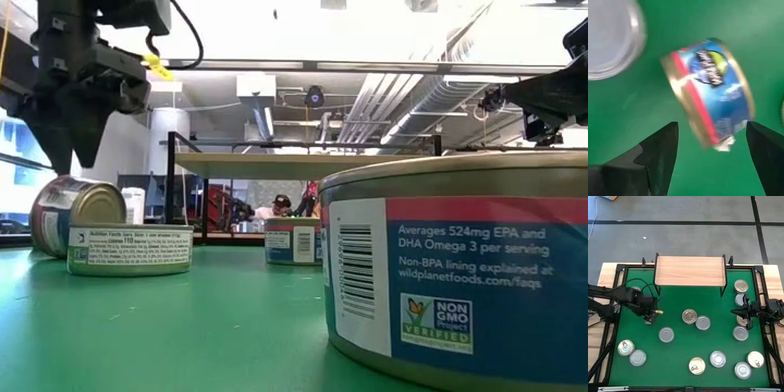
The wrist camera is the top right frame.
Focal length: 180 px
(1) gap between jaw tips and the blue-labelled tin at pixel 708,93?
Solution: 0.025 metres
